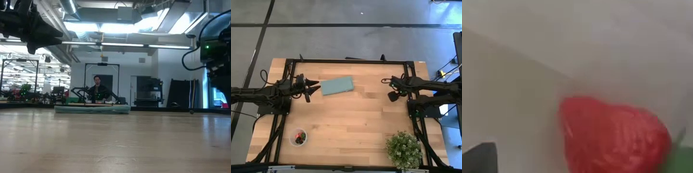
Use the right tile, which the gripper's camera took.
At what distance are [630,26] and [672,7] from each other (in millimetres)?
14

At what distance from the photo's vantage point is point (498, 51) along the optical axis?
117 millimetres

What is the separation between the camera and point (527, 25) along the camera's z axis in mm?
117

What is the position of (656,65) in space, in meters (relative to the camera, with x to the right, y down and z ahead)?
(0.025, -0.007, 0.124)

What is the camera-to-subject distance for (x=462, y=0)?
0.372 feet

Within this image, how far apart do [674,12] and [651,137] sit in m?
0.045

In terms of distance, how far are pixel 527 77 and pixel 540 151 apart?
0.080 feet

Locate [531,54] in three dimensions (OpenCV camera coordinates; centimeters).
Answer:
(-1.4, -1.0, 11.8)

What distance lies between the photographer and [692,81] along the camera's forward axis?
127mm

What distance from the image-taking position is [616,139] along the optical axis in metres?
0.097

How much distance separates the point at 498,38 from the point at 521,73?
0.013 meters

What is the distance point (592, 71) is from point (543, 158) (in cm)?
3.2

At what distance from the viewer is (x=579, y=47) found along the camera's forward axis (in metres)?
0.120

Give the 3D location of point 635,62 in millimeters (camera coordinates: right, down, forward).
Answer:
(18, -7, 123)

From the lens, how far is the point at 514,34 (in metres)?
0.117

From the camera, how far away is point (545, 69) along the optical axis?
0.120m

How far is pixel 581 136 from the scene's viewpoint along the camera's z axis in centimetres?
10.4

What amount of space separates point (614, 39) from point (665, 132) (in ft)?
0.116
